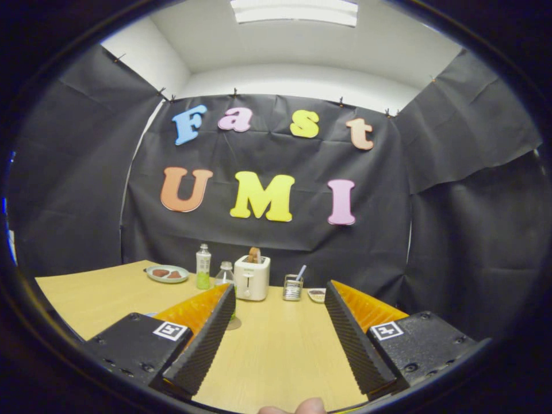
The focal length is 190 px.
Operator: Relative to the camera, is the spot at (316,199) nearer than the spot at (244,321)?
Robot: No
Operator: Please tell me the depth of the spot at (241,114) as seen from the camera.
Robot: 40.9 in
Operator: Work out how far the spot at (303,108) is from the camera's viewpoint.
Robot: 41.0 in
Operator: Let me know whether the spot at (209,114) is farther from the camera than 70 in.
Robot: No
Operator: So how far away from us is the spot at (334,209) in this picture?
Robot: 36.4 in
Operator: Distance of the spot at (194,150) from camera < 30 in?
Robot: No
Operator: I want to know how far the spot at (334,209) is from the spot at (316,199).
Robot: 4.5 in
